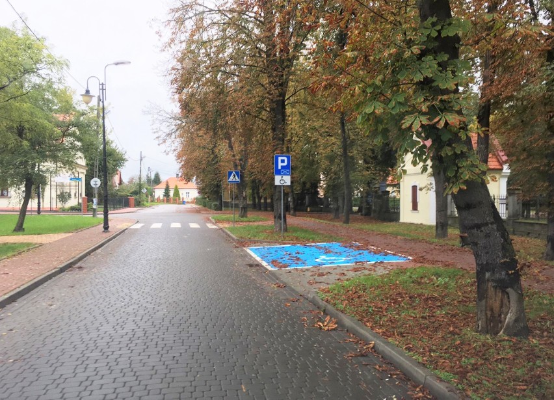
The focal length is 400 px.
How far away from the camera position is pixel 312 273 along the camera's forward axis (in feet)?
30.5

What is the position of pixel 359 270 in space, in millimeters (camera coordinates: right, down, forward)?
(1938, 1641, 9398)

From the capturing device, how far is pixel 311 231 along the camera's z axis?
60.9ft

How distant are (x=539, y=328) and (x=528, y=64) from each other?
6.41 m

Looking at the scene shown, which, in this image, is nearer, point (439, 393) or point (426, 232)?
point (439, 393)

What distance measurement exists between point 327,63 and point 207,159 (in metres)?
31.9

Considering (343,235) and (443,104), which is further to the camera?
(343,235)

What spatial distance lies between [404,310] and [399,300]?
55 cm

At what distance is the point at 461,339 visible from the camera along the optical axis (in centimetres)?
455

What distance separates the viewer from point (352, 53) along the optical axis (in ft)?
17.0

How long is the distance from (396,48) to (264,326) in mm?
3987

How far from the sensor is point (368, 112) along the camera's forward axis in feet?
14.7

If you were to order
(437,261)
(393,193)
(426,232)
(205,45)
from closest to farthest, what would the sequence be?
(437,261), (205,45), (426,232), (393,193)

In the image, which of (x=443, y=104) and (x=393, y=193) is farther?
(x=393, y=193)

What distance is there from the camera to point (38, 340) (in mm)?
5016

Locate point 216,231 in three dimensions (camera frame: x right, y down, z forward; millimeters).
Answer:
(-3293, 1691, 21781)

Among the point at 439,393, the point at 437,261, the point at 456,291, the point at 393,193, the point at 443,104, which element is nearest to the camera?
the point at 439,393

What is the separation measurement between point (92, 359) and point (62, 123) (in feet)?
56.0

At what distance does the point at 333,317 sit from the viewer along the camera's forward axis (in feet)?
20.2

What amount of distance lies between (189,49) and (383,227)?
14.5 m

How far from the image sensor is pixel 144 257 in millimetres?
12195

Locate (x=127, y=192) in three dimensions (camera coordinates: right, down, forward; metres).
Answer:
(-25.68, -1.34, 69.19)

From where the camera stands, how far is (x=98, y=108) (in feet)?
71.1
